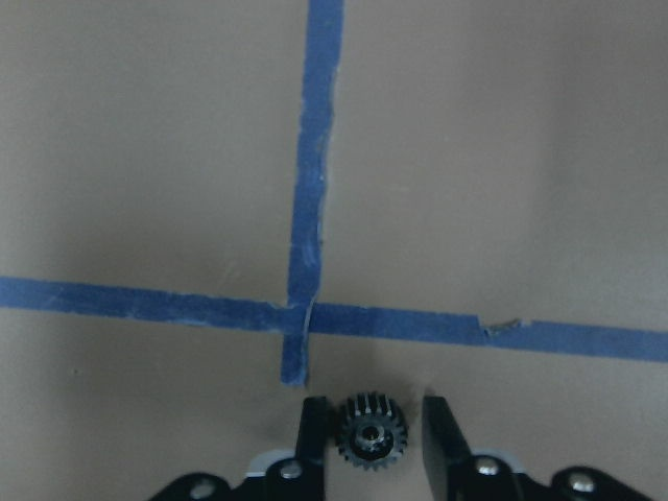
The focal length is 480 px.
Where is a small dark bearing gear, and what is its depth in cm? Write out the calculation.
Position in the image: (372, 437)
Opposite edges: (372, 392), (372, 467)
Span in the image = 467 − 392 = 75 px
True span ≈ 2.2 cm
Depth = focal length × true span / span in the image = 480 × 2.2 / 75 = 14.1 cm
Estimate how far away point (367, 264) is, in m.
0.149
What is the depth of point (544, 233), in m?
0.146
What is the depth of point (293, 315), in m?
0.152
